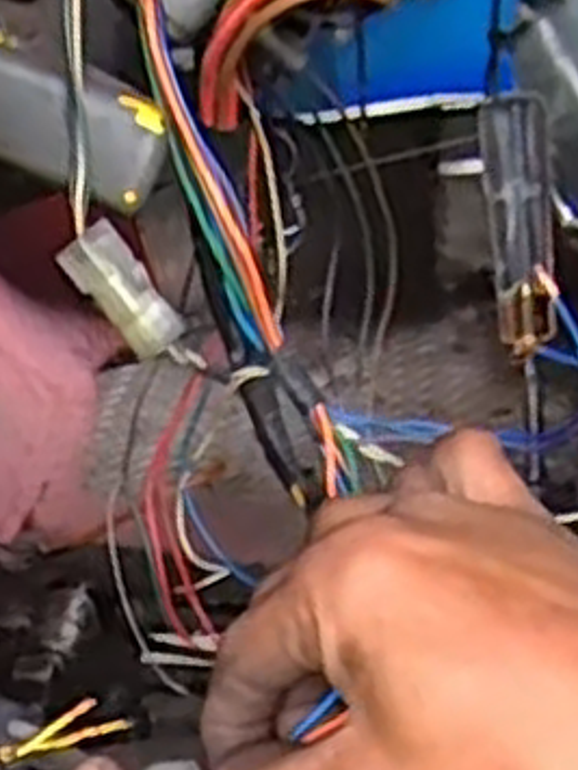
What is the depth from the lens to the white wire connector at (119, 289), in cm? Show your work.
Edge pixels: (76, 234), (170, 353)
Actual span across the line of sight: about 3.8 cm
Span in pixels = sqrt((170 - 76)^2 + (353 - 234)^2) = 152 px
Focal length: about 1400 px
Depth = focal length * actual span / span in pixels = 1400 * 3.8 / 152 = 35.0 cm
